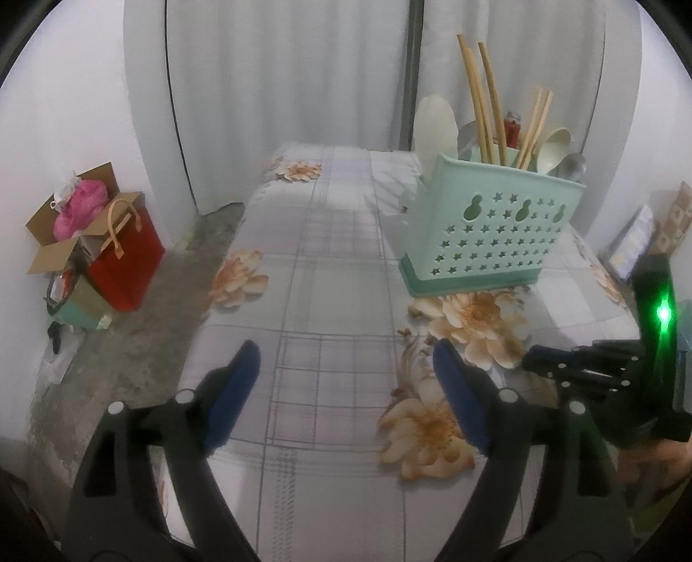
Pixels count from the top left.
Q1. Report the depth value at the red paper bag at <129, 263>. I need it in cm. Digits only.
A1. 74.6

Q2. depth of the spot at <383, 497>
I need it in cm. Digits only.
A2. 13.3

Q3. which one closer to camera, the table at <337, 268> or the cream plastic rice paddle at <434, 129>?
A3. cream plastic rice paddle

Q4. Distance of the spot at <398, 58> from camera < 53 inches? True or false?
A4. True

